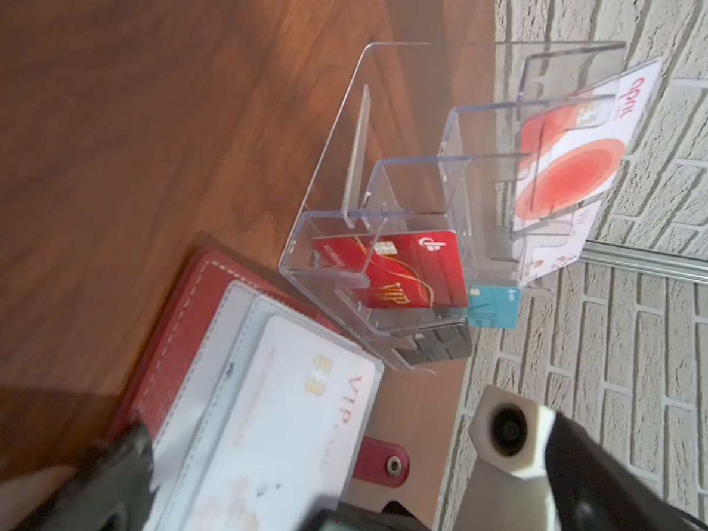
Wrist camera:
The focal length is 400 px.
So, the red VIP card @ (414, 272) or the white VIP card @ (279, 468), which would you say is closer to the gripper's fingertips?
The white VIP card.

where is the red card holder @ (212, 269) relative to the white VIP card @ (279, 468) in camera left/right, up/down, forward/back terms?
Left: 1.5cm / up: 6.0cm / back: 1.8cm.

